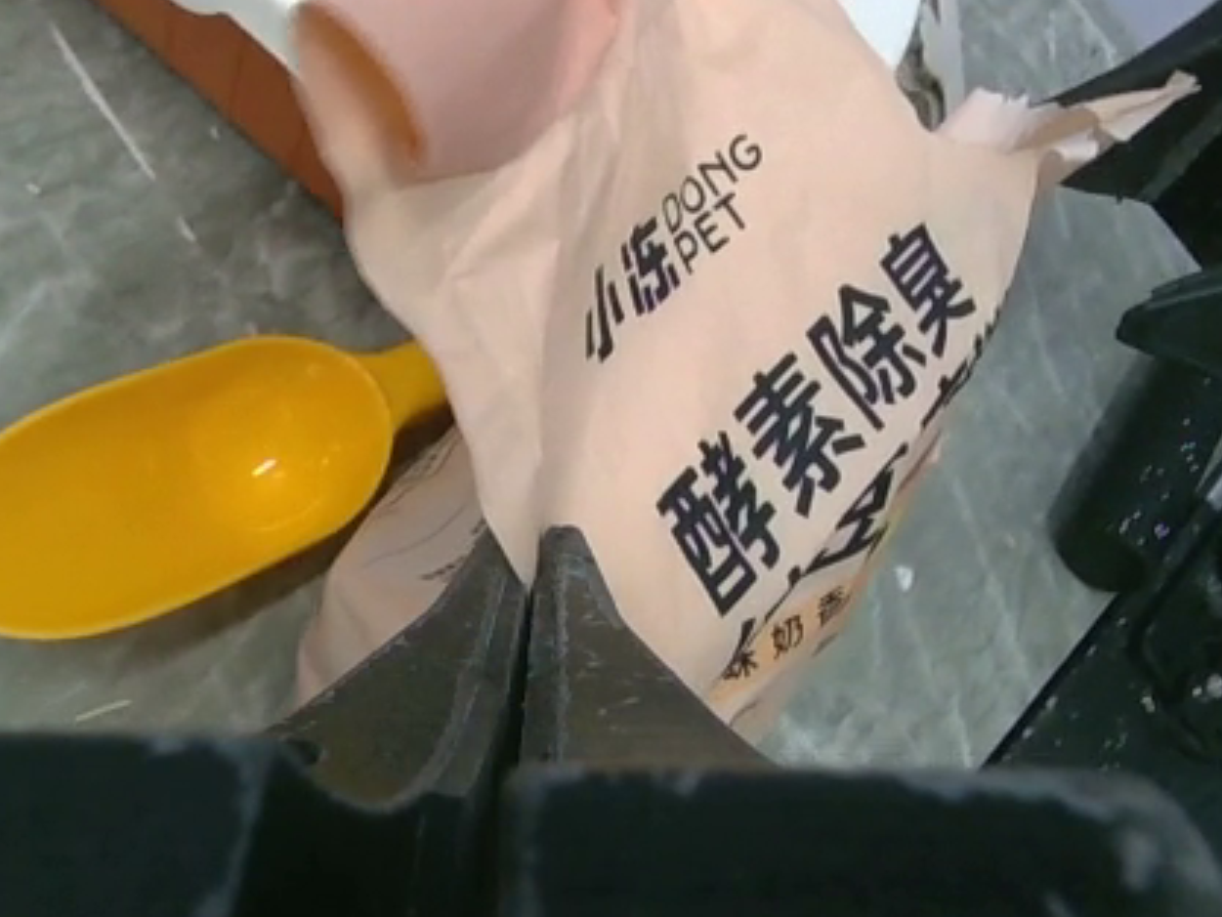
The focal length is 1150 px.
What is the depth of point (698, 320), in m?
0.174
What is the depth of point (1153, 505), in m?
0.498
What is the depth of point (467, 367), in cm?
13.8
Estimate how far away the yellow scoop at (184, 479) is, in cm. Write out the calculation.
True span ≈ 5.8 cm
Edges: (148, 369), (220, 586)
Apparent span = √((220 - 148)² + (586 - 369)²) = 229 px
Depth = focal length · true span / apparent span = 1150 · 5.8 / 229 = 29.1 cm
